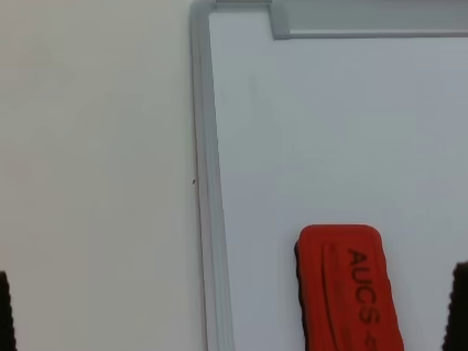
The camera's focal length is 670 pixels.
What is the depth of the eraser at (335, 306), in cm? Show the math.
Actual size ~ 5.7 cm
Edge pixels: (302, 311), (392, 300)
Size in pixels = sqrt((392 - 302)**2 + (311 - 300)**2) = 91 px
Distance = focal length * actual size / size in pixels = 670 * 5.7 / 91 = 42.0 cm
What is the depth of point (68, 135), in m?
0.512
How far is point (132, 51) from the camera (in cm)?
57.0
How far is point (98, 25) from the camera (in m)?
0.588
